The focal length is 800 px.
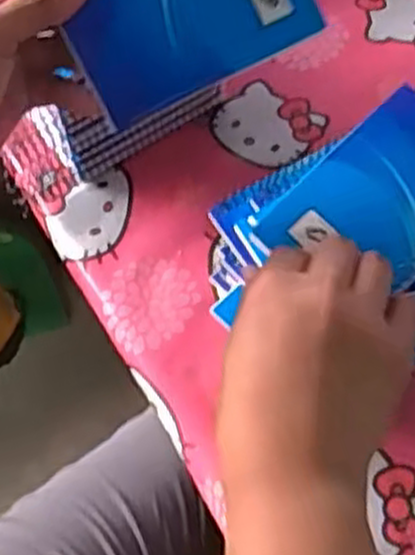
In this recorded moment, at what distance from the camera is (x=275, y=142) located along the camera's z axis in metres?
0.591

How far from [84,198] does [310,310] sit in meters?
0.278

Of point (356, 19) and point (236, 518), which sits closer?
point (236, 518)

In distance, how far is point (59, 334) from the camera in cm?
128.4

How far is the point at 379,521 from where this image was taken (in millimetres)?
469

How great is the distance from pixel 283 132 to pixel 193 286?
0.467 ft

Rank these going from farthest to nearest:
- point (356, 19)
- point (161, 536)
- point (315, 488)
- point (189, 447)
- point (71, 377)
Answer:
point (71, 377) > point (356, 19) > point (161, 536) > point (189, 447) > point (315, 488)

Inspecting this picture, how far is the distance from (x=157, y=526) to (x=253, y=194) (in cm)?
23.1

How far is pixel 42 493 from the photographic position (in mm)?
577

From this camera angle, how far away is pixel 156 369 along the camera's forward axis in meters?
0.521

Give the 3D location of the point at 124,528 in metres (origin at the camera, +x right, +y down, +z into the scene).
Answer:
(-0.054, 0.163, 0.553)

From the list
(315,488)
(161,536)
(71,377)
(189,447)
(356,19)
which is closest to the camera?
(315,488)

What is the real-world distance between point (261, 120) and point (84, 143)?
5.43 inches

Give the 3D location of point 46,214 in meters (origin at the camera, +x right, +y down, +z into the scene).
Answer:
(-0.115, -0.045, 0.575)

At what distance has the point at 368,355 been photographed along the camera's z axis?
0.338 meters

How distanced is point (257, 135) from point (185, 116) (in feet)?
0.184

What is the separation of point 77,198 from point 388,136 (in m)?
0.239

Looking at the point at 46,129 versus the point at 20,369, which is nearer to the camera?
the point at 46,129

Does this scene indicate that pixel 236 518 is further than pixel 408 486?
No

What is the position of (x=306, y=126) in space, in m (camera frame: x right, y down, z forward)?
(0.075, -0.114, 0.595)

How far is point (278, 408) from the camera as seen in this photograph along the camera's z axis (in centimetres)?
33.5

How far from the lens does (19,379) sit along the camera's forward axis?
1281 mm

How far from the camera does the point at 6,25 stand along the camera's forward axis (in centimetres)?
35.0
